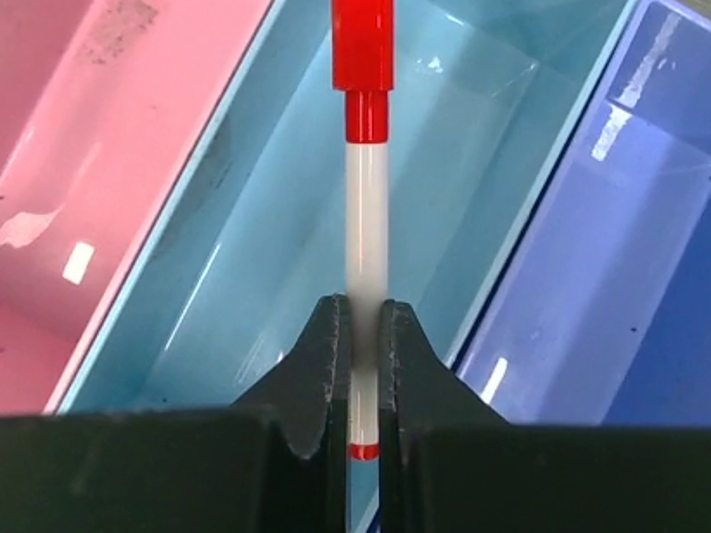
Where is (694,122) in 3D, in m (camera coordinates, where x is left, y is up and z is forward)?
(-0.107, 0.046, 0.207)

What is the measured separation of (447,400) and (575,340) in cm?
15.0

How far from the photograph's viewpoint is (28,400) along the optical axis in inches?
6.88

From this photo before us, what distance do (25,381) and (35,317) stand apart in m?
0.05

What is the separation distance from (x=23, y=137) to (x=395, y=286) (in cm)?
13.1

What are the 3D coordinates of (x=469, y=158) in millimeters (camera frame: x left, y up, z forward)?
(-38, 36, 222)

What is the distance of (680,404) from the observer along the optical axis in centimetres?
20.1

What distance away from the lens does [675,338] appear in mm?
212

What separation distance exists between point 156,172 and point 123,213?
0.02m

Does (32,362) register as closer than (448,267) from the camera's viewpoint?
Yes

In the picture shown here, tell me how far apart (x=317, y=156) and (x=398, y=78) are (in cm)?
3.8

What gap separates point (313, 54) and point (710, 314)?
5.85 inches

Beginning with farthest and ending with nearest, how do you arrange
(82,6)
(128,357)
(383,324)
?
(82,6) → (128,357) → (383,324)

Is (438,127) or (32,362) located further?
(438,127)

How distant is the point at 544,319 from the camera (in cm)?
22.6

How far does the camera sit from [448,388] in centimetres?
9.4

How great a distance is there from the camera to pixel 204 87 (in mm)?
222

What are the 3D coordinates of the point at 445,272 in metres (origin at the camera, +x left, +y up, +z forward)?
(-0.029, -0.002, 0.220)

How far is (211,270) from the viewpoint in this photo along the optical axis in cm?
22.5

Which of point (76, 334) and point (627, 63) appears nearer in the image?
point (627, 63)

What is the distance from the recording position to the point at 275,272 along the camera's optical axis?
22.5 cm

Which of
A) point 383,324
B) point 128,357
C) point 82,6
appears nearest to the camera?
point 383,324

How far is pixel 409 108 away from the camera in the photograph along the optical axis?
0.733 ft
